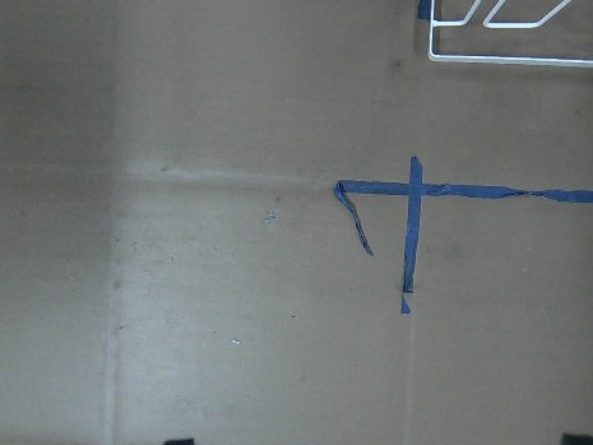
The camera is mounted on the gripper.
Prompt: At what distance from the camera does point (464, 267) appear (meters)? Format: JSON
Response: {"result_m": 0.474}

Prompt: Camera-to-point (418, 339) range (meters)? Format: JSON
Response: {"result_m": 0.480}

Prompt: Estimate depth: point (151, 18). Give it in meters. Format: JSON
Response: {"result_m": 0.499}

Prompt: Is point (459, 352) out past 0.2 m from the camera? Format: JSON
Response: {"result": true}

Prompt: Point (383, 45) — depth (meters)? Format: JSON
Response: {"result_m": 0.476}

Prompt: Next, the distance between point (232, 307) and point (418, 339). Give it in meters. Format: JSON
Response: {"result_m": 0.157}

